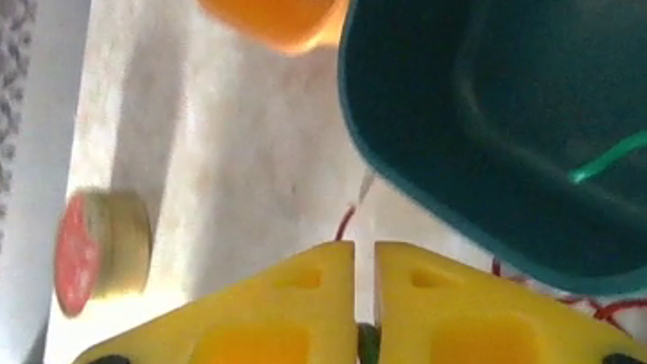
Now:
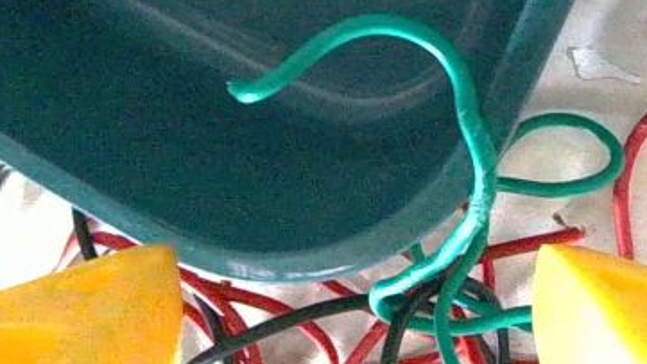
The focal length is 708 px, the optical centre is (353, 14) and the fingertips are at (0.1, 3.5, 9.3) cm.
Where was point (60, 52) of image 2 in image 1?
[469, 169]
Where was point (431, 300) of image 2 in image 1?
out of view
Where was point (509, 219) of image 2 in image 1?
out of view
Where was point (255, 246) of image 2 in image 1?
[580, 273]
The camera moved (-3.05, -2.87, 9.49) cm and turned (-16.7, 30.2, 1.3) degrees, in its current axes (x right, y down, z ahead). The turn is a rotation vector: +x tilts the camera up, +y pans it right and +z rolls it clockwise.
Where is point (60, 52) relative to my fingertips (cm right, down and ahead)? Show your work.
In image 1: (469, 169)
Lens distortion: small
Corrected for the turn = (469, 169) rotated by (16.7, -30.2, -1.3) degrees = (83, -40)
Parallax in y = -40 - 52 = -92 px
Pixels from centre = -40 - 14 = -54 px
Depth = (focal length × move down - pixels from centre × move ahead) / parallax = (708 × (-2.87) - (-54) × 9.49) / (-92) = (-2031.96 - (-512.46)) / (-92) = -1519.5 / (-92) = 16.5 cm
Right of the camera = (x - centre x) × depth / focal length = (60 - 353) × 16.5 / 708 = -6.8 cm
Down from the camera = (y - centre y) × depth / focal length = (52 - 14) × 16.5 / 708 = 0.9 cm
Offset = (right, down, depth) - fingertips = (-6.8, 0.9, 16.5) - (0.1, 3.5, 9.3) = (-6.9, -2.6, 7.2) cm
Is that point where the fingertips would close? no
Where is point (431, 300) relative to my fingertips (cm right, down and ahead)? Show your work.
In image 1: out of view, so can't triangulate
Depth ≈ 15.4 cm
Right of the camera = (x - centre x) × depth / focal length = (431 - 353) × 15.4 / 708 = 1.7 cm
Down from the camera = (y - centre y) × depth / focal length = (300 - 14) × 15.4 / 708 = 6.2 cm
Offset = (right, down, depth) - fingertips = (1.7, 6.2, 15.4) - (0.1, 3.5, 9.3) = (1.6, 2.7, 6.1) cm
Is that point where the fingertips would close? no
